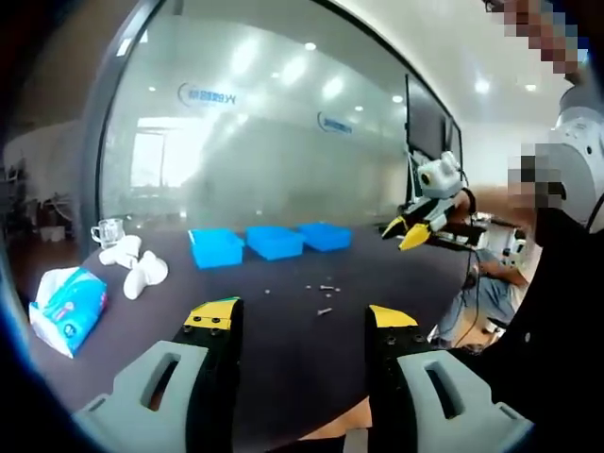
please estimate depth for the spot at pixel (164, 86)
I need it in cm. About 47 cm.
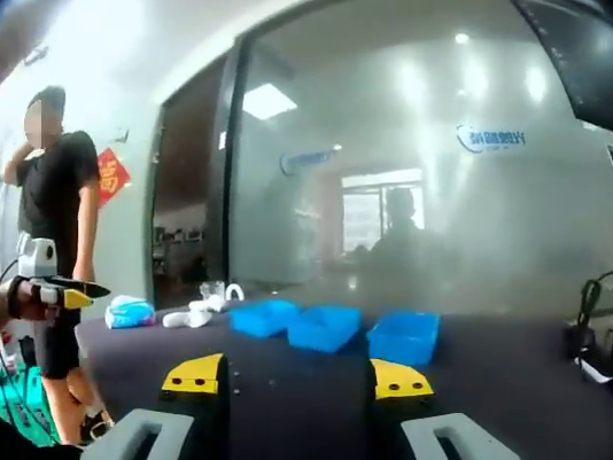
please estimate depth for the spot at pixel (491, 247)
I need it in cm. About 54 cm.
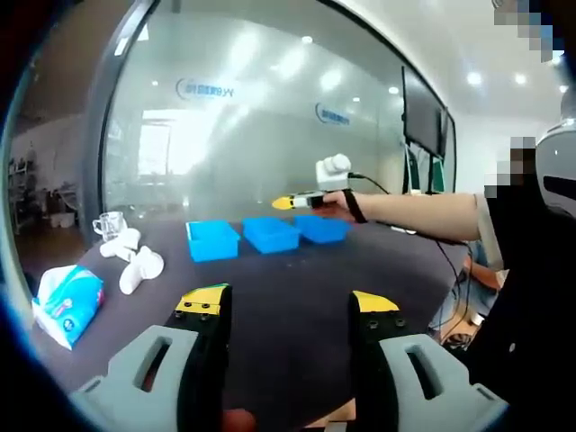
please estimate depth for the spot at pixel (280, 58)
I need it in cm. About 69 cm.
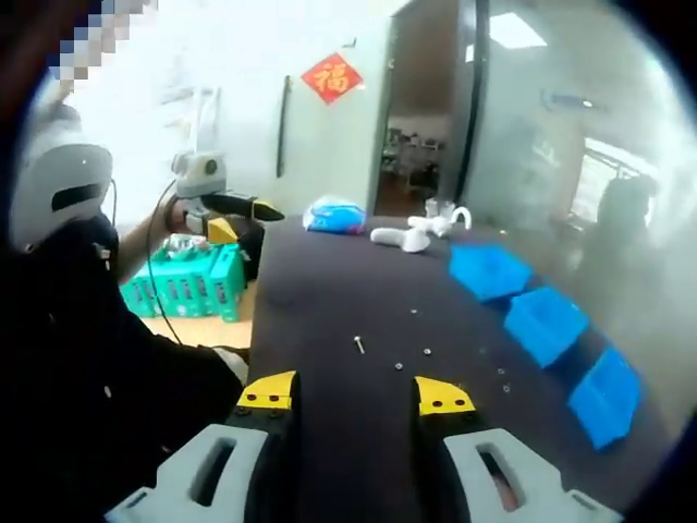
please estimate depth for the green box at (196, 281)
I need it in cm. About 103 cm.
